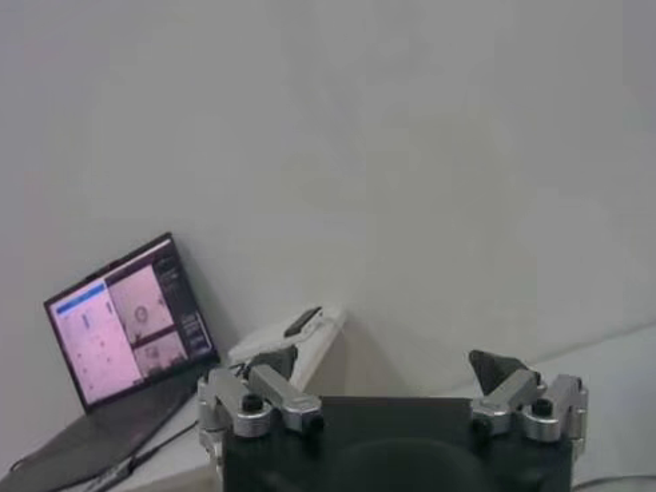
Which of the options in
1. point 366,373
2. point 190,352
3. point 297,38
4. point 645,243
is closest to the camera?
point 645,243

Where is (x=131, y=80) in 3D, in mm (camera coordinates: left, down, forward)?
(347, -293, 817)

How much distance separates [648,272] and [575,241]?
0.354 feet

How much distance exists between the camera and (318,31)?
2.236 ft

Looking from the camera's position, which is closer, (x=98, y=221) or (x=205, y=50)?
(x=205, y=50)

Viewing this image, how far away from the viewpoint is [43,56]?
0.874 meters

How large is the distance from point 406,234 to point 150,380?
0.581 metres

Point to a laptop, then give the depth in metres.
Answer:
(119, 334), 0.911 metres

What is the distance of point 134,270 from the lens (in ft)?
2.888

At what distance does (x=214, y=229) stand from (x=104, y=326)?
33.0cm

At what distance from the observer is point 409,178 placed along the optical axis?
675 millimetres

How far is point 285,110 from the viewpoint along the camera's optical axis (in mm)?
726

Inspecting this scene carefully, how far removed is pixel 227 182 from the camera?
790 mm

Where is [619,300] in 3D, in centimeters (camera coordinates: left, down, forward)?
(-42.4, 7.8, 60.2)

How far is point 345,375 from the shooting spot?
2.578 feet

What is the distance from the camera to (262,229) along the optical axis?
785 millimetres

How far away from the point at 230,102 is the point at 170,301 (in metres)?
0.380

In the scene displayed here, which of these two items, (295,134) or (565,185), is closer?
(565,185)
